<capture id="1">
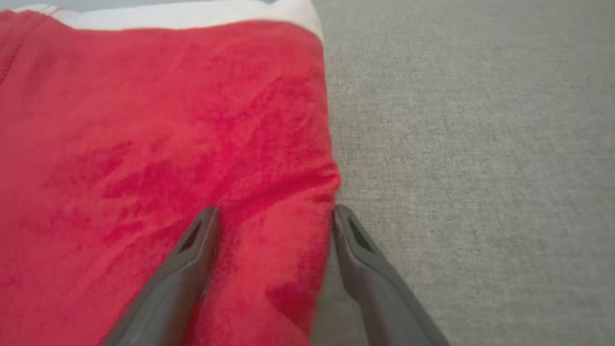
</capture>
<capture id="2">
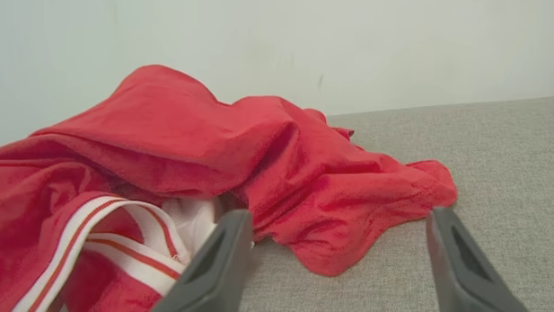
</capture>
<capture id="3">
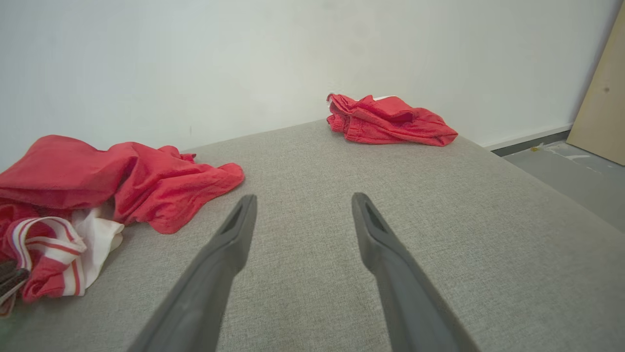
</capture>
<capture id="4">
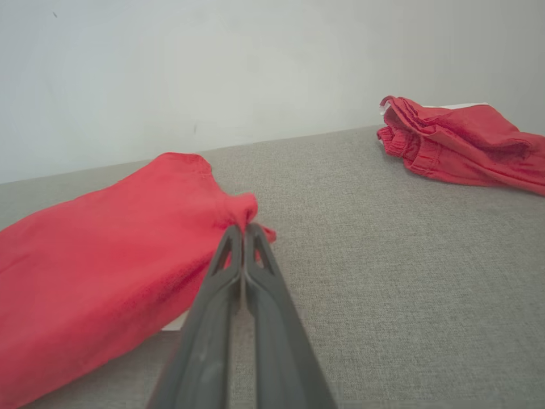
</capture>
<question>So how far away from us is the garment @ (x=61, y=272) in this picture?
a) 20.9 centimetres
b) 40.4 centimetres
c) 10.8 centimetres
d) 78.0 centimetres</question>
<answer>a) 20.9 centimetres</answer>
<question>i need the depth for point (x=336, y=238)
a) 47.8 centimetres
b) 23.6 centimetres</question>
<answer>b) 23.6 centimetres</answer>
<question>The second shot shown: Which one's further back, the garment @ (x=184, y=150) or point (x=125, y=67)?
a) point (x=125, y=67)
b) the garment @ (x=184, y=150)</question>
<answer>a) point (x=125, y=67)</answer>
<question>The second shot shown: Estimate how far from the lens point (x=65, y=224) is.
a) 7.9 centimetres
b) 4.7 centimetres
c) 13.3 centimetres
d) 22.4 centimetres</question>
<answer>d) 22.4 centimetres</answer>
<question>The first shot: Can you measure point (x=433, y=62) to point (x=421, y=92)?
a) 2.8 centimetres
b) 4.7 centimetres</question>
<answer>a) 2.8 centimetres</answer>
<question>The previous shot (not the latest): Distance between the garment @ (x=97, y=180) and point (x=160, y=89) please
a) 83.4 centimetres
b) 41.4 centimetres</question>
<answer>b) 41.4 centimetres</answer>
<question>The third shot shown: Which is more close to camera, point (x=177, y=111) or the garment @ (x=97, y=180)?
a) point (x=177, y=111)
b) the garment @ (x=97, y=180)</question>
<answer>b) the garment @ (x=97, y=180)</answer>
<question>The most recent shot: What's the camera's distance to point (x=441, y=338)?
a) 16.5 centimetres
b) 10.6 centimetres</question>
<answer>a) 16.5 centimetres</answer>
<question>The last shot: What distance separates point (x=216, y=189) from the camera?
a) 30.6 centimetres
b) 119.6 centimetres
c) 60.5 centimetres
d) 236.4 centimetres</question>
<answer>a) 30.6 centimetres</answer>
